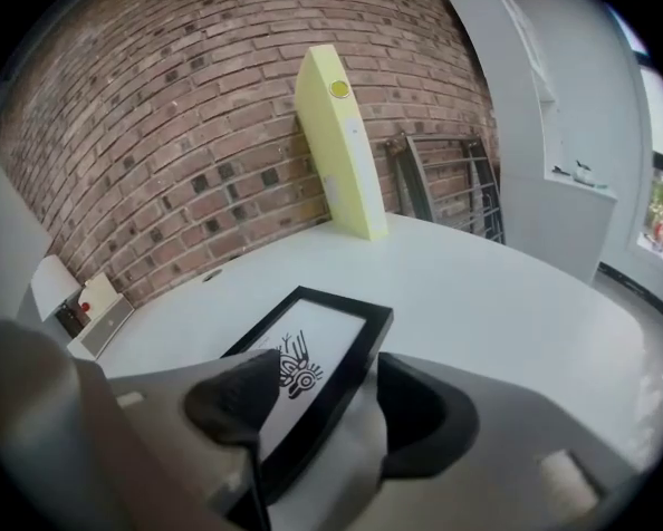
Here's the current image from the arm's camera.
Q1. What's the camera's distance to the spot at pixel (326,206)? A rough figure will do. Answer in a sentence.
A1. The spot at pixel (326,206) lies at roughly 0.48m from the camera.

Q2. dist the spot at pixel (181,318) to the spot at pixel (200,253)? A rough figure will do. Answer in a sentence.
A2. The spot at pixel (200,253) lies at a distance from the spot at pixel (181,318) of about 0.24m.

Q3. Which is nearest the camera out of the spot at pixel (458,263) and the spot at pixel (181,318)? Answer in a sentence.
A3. Looking at the spot at pixel (458,263) and the spot at pixel (181,318), the camera sits closer to the spot at pixel (458,263).

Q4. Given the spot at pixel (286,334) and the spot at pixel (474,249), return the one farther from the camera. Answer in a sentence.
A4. Of the spot at pixel (286,334) and the spot at pixel (474,249), the one farther from the camera is the spot at pixel (474,249).

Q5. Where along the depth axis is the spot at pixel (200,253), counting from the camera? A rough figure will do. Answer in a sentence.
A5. Measured from the camera, the spot at pixel (200,253) is 0.41m away.

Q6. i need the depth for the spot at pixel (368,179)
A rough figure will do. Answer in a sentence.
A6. Relative to the camera, the spot at pixel (368,179) sits at a depth of 0.24m.

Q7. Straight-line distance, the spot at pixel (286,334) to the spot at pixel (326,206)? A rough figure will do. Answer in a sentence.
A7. A straight line from the spot at pixel (286,334) to the spot at pixel (326,206) would be 0.41m long.

